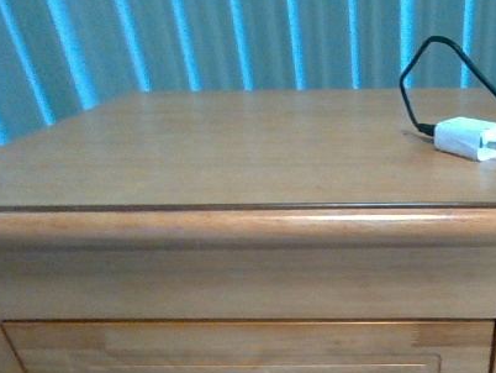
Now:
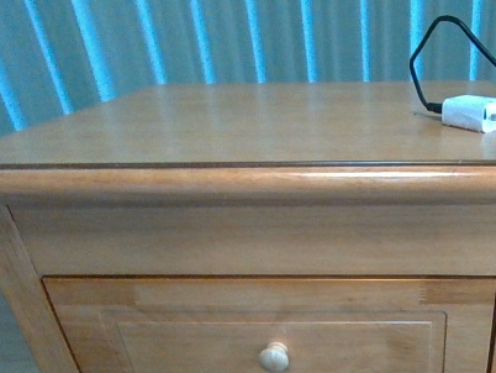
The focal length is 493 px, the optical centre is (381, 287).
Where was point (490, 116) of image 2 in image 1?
[486, 144]
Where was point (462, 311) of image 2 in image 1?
[456, 354]
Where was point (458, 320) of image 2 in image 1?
[452, 362]
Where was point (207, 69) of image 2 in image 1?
[190, 65]
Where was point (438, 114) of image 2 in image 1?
[430, 136]
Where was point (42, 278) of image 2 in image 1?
[2, 322]
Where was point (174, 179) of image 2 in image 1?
[141, 223]
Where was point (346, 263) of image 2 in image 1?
[331, 307]
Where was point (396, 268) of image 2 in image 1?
[386, 312]
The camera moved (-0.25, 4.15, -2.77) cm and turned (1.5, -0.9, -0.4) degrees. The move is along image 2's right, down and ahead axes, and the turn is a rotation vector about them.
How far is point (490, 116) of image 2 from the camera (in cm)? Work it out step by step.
Same point in image 1: (486, 144)
Lens distortion: small
With the camera's turn undone = (486, 144) rotated by (-1.5, 0.9, 0.4) degrees = (494, 158)
Parallax in y = 158 − 116 = 42 px
Pixels from centre = 158 − 287 = -129 px
Depth = (focal length × move down − pixels from centre × move ahead) ÷ parallax = (493 × 4.15 − (-129) × (-2.77)) ÷ 42 = (2045.95 − 357.33) ÷ 42 = 1688.62 ÷ 42 = 40.2 cm
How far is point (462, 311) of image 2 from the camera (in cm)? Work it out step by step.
Same point in image 1: (456, 354)
Lens distortion: small
With the camera's turn undone = (456, 354) rotated by (-1.5, 0.9, 0.4) degrees = (464, 368)
Parallax in y = 368 − 311 = 57 px
Pixels from centre = 368 − 287 = 81 px
Depth = (focal length × move down − pixels from centre × move ahead) ÷ parallax = (493 × 4.15 − 81 × (-2.77)) ÷ 57 = (2045.95 − (-224.37)) ÷ 57 = 2270.32 ÷ 57 = 39.8 cm
